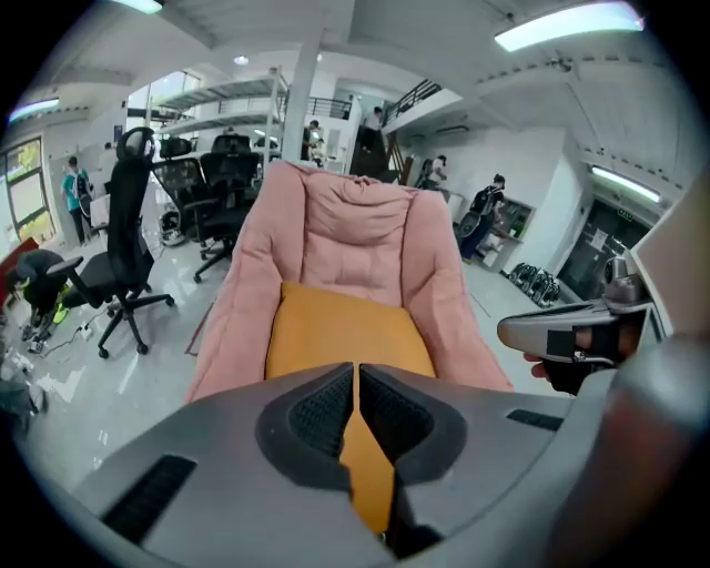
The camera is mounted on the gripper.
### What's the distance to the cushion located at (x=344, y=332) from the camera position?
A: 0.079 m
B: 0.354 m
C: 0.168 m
B: 0.354 m

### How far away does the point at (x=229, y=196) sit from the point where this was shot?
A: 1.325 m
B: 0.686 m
A: 1.325 m

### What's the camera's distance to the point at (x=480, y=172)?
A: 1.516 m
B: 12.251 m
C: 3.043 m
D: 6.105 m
C: 3.043 m

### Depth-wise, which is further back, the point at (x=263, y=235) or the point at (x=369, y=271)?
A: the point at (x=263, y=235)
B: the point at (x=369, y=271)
B: the point at (x=369, y=271)

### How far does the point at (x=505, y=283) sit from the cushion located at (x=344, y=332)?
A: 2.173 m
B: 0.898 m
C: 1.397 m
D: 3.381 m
D: 3.381 m

